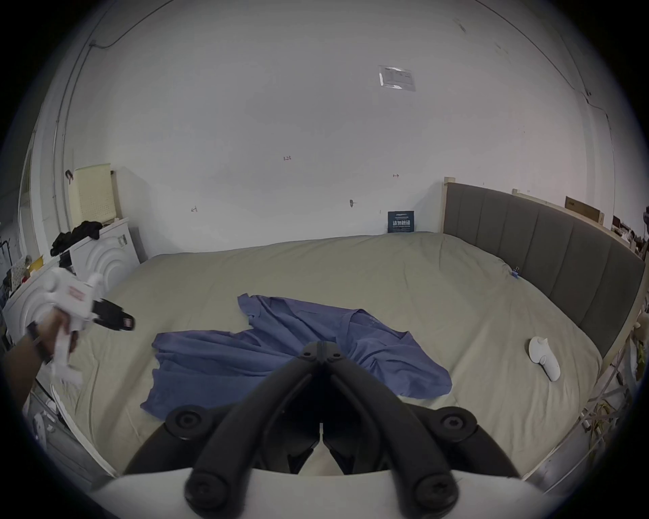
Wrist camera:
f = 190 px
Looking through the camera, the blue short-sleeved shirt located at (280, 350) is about three hundred sixty-two millimetres away.
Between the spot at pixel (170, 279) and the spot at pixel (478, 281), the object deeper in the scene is the spot at pixel (170, 279).
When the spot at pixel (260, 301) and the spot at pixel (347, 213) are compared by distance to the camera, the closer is the spot at pixel (260, 301).
